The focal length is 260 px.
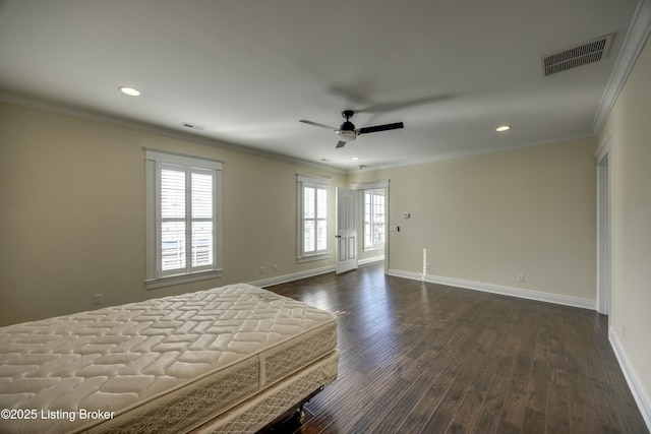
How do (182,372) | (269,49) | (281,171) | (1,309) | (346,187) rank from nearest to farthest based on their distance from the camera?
(182,372)
(269,49)
(1,309)
(281,171)
(346,187)

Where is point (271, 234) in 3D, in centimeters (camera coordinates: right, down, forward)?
(-114, 36, 537)

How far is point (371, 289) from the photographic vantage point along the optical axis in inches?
201

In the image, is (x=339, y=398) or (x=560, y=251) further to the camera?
(x=560, y=251)

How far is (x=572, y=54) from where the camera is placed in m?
2.06

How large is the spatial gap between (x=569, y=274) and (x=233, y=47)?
553cm

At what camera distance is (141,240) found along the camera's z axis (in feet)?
12.1

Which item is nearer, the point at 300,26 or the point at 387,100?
the point at 300,26

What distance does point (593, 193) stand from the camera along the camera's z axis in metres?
3.91

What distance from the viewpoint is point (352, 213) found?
699 centimetres

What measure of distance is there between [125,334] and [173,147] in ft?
10.5

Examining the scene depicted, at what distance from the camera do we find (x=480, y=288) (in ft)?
16.3

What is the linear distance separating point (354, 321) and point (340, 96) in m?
2.85

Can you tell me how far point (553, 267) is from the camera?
13.8 ft

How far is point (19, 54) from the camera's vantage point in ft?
6.89

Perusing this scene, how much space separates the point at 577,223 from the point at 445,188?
6.94ft

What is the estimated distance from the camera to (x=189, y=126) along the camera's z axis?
149 inches

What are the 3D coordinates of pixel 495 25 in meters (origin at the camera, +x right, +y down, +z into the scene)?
(1.18, -1.32, 1.77)

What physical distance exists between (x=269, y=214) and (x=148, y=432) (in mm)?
4345

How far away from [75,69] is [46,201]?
1.67m

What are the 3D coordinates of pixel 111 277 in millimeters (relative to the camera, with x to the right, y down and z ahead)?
(-2873, 819, 3447)

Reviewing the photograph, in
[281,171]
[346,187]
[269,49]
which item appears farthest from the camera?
[346,187]

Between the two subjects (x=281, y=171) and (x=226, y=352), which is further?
(x=281, y=171)
